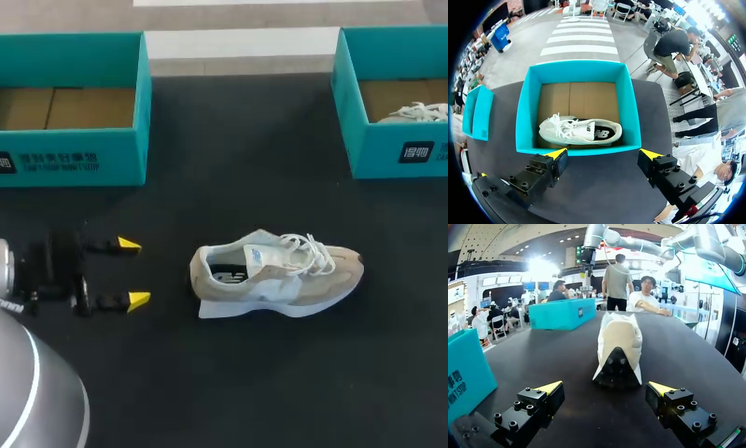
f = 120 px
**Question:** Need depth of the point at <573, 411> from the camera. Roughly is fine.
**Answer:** 152 millimetres.

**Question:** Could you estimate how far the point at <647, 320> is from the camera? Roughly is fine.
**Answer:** Roughly 699 millimetres.

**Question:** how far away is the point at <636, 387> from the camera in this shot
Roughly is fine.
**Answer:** It's roughly 192 millimetres from the lens.

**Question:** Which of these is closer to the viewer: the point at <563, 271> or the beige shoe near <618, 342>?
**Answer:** The beige shoe near <618, 342> is closer.

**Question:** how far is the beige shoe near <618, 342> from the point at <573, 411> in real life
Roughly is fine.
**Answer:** That's roughly 130 millimetres.

